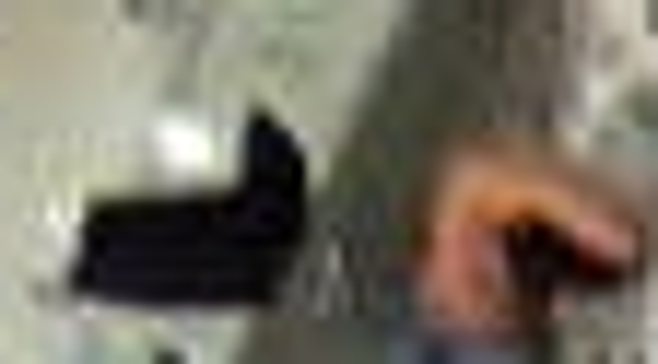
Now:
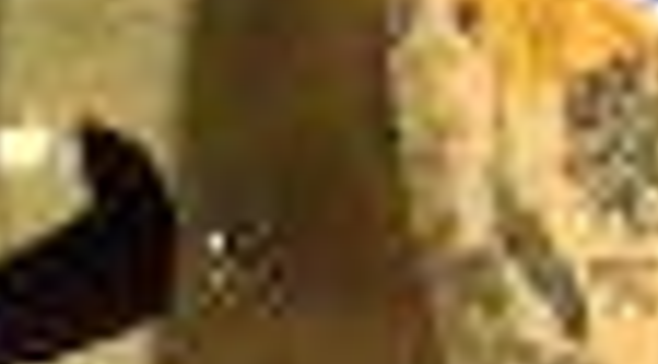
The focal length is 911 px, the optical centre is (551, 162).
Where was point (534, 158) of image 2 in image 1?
out of view
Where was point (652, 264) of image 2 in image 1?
out of view
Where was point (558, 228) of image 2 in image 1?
out of view
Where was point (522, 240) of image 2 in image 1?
out of view
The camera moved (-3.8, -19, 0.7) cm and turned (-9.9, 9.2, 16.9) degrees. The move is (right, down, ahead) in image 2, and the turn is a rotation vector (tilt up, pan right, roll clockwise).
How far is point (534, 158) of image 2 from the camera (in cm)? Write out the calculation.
Match in image 1: out of view, so can't triangulate
Depth ≈ 41.2 cm
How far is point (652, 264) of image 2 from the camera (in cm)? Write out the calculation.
Match in image 1: out of view, so can't triangulate
Depth ≈ 34.1 cm
